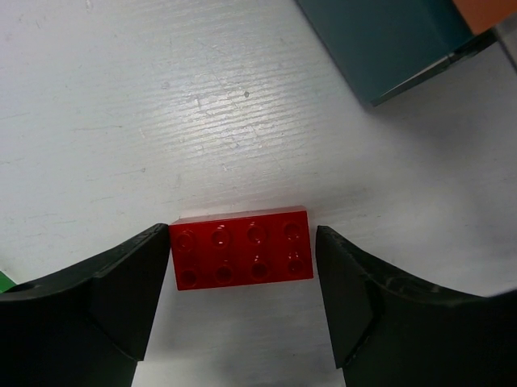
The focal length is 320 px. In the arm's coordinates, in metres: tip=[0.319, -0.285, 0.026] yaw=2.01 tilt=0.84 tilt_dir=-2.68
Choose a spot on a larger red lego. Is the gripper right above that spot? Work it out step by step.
Larger red lego: at (261, 246)
Where the gripper would land: (241, 232)
Gap right in the image ~ 0.009 m
Gap up in the image ~ -0.004 m
Image right, in the arm's axes = (cos(yaw), sin(yaw)) = (cos(2.01), sin(2.01)) = (-0.425, 0.905)
Image up, in the arm's axes = (-sin(yaw), cos(yaw)) = (-0.905, -0.425)
Move = gap right * image right + gap up * image up = 0.009 * (-0.425, 0.905) + (-0.004) * (-0.905, -0.425) = (0.000, 0.010) m
Target = tip + move = (0.319, -0.285) + (0.000, 0.010) = (0.319, -0.275) m
Distance to move = sqrt(0.000**2 + 0.010**2) = 0.010 m
Lined up (within 0.02 m)? 0.010 < 0.02, so yes
